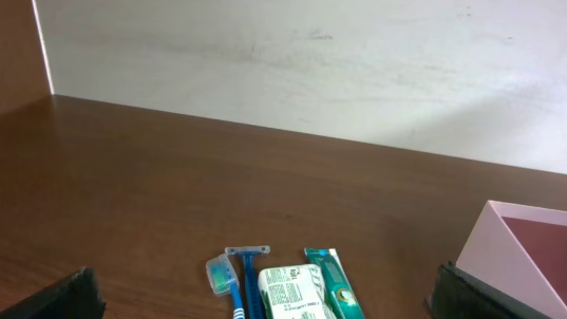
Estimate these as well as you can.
To approach the toothbrush at x=222, y=277 from its side facing away from the gripper, should you come in from the left or right, in the camera's view?
left
Would pushing the toothbrush at x=222, y=277 toward the gripper mean moving it rightward in the camera's view?
yes
